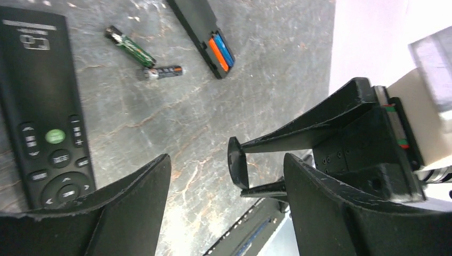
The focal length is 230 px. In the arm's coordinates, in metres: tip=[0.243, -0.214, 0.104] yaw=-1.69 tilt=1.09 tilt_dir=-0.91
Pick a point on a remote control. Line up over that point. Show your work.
Remote control: at (40, 98)
Going straight down, the gripper lands at: (140, 137)
Error right in the picture ≈ -0.071 m
Error up in the picture ≈ 0.039 m
Picture right, in the arm's axes = (cos(yaw), sin(yaw)) = (cos(-1.69), sin(-1.69)) = (-0.119, -0.993)
Picture up, in the arm's axes = (-sin(yaw), cos(yaw)) = (0.993, -0.119)
Move = error right × picture right + error up × picture up = -0.071 × (-0.119, -0.993) + 0.039 × (0.993, -0.119) = (0.047, 0.066) m
Goal = tip + move = (0.243, -0.214) + (0.047, 0.066) = (0.290, -0.148) m
Distance to move = √(0.047² + 0.066²) = 0.081 m
Lined up before the move (within 0.02 m)? 0.081 ≥ 0.02, so no
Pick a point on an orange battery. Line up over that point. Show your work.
Orange battery: at (212, 44)
Going straight down, the gripper lands at: (140, 137)
Error right in the picture ≈ 0.084 m
Error up in the picture ≈ 0.087 m
Picture right, in the arm's axes = (cos(yaw), sin(yaw)) = (cos(-1.69), sin(-1.69)) = (-0.119, -0.993)
Picture up, in the arm's axes = (-sin(yaw), cos(yaw)) = (0.993, -0.119)
Move = error right × picture right + error up × picture up = 0.084 × (-0.119, -0.993) + 0.087 × (0.993, -0.119) = (0.076, -0.094) m
Goal = tip + move = (0.243, -0.214) + (0.076, -0.094) = (0.319, -0.308) m
Distance to move = √(0.076² + (-0.094)²) = 0.121 m
Lined up before the move (within 0.02 m)? 0.121 ≥ 0.02, so no
